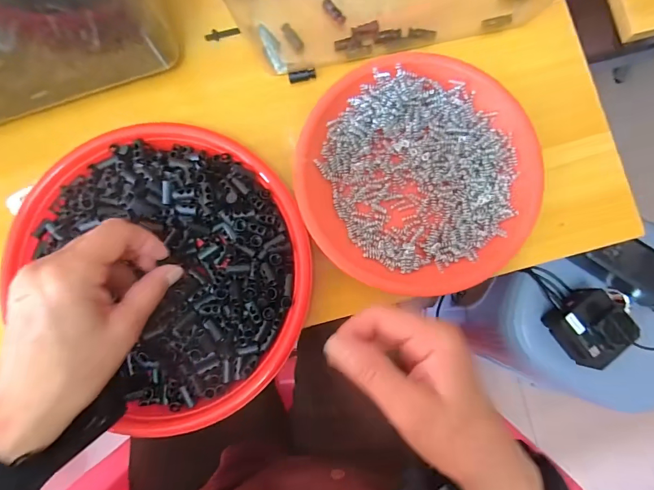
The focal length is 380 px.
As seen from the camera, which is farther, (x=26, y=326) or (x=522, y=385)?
(x=522, y=385)

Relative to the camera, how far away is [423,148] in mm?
326

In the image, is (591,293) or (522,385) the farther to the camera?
(522,385)

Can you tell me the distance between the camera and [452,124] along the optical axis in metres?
0.33

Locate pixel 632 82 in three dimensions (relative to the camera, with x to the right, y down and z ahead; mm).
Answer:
(677, -361, 852)

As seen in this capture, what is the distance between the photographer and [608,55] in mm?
852

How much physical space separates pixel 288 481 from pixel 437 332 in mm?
203

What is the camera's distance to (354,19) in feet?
1.11

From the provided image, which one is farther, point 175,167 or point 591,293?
point 591,293

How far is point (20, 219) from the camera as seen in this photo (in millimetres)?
308

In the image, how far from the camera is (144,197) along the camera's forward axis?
0.30 metres

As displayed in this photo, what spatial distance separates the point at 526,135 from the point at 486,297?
340 millimetres

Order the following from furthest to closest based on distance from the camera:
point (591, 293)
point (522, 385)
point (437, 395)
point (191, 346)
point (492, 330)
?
1. point (522, 385)
2. point (492, 330)
3. point (591, 293)
4. point (191, 346)
5. point (437, 395)

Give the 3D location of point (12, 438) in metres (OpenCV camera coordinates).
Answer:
(-0.162, 0.100, 0.198)

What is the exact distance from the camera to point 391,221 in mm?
326

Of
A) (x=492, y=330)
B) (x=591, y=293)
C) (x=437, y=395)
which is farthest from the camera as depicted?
(x=492, y=330)

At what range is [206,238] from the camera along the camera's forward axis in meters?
0.32

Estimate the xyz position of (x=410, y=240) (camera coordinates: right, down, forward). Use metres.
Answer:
(0.070, -0.004, 0.322)

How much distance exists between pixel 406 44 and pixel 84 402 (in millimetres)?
362

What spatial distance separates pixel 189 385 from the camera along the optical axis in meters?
0.30

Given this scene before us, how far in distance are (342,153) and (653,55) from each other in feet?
2.87

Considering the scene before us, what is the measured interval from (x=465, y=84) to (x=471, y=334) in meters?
0.41

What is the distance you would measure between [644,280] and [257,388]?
48.7cm
